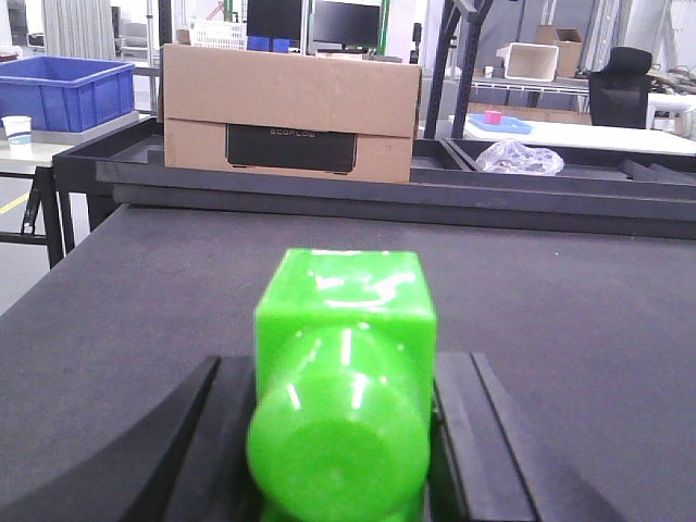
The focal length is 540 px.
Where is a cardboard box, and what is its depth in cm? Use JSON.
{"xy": [288, 114], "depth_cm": 96.6}
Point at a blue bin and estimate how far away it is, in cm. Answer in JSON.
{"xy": [60, 91], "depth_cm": 143.5}
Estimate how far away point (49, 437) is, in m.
0.469
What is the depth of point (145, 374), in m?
0.557
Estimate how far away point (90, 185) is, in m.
1.345
